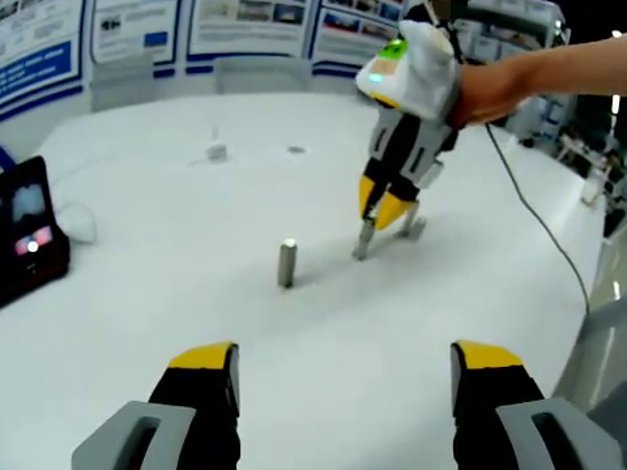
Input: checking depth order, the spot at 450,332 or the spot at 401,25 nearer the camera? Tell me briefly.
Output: Going with the spot at 401,25.
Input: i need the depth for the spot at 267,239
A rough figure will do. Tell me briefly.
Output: Depth: 34 centimetres.
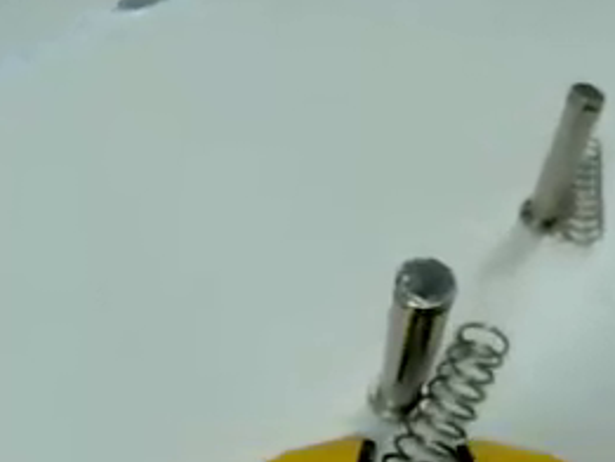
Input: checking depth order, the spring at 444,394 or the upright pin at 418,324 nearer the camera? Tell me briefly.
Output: Going with the upright pin.
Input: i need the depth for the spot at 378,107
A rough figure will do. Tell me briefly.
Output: Depth: 22 centimetres.
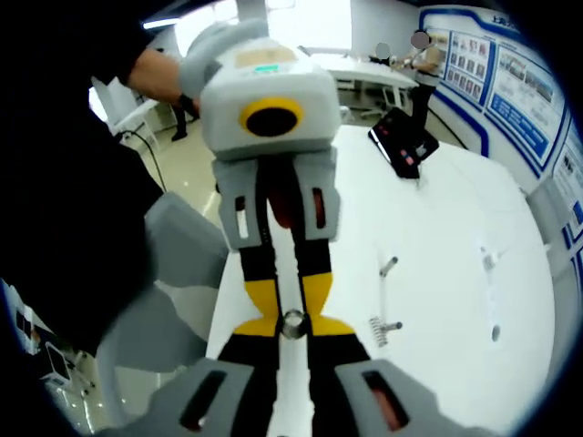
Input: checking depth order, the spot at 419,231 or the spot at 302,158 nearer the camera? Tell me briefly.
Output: Going with the spot at 302,158.
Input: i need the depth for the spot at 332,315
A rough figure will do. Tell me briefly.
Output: Depth: 27 centimetres.
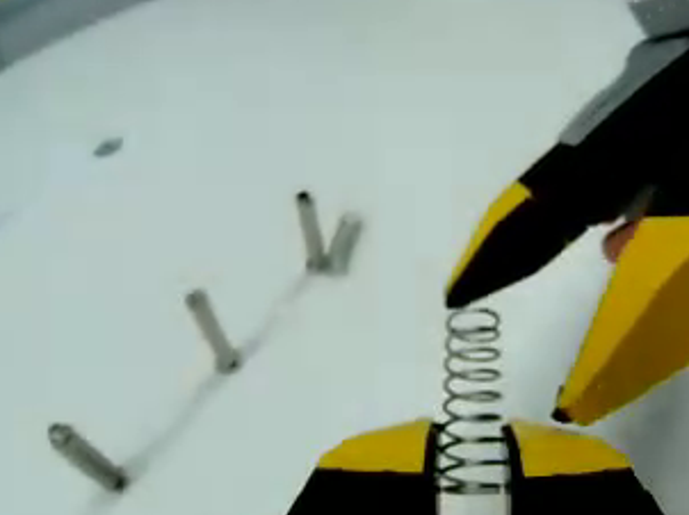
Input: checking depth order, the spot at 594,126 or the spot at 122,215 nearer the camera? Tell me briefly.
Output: Going with the spot at 594,126.
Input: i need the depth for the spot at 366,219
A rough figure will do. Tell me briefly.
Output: Depth: 35 centimetres.
